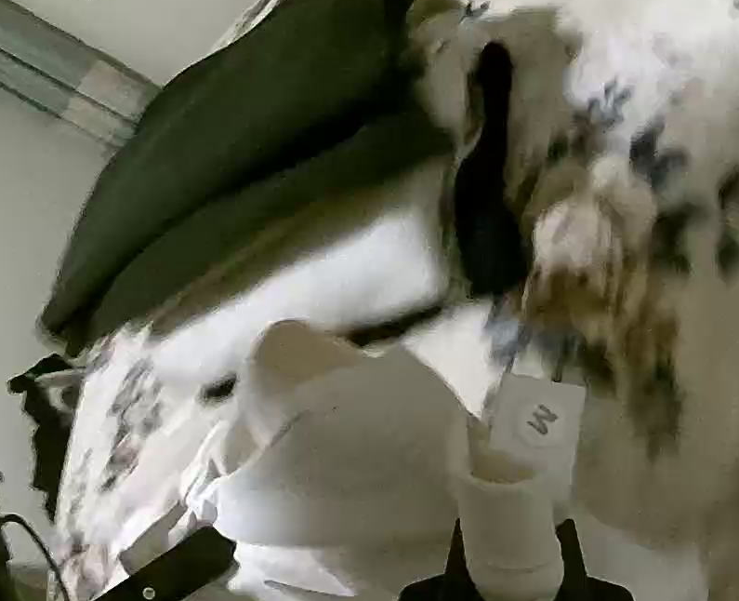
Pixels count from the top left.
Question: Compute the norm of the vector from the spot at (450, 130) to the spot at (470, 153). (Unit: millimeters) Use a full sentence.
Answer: Measured in 3D, the distance from the spot at (450, 130) to the spot at (470, 153) is 105mm.

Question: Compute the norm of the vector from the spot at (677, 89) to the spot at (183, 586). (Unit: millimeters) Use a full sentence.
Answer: Measured in 3D, the distance from the spot at (677, 89) to the spot at (183, 586) is 346mm.

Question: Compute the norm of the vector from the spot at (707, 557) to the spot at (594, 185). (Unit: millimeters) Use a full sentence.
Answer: Measured in 3D, the distance from the spot at (707, 557) to the spot at (594, 185) is 211mm.

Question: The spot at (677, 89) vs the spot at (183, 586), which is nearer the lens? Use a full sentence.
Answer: Between the spot at (677, 89) and the spot at (183, 586), the one that comes first in depth is the spot at (183, 586).

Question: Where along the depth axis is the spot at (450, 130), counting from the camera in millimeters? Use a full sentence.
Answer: From the viewpoint of this photo, the spot at (450, 130) is 267mm away.

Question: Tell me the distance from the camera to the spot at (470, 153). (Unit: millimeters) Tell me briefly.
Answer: The camera is separated from the spot at (470, 153) by 367mm.

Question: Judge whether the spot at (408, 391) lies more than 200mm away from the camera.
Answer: no

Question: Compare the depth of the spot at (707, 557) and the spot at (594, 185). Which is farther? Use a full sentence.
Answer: When the spot at (707, 557) and the spot at (594, 185) are compared by camera distance, the farther is the spot at (594, 185).

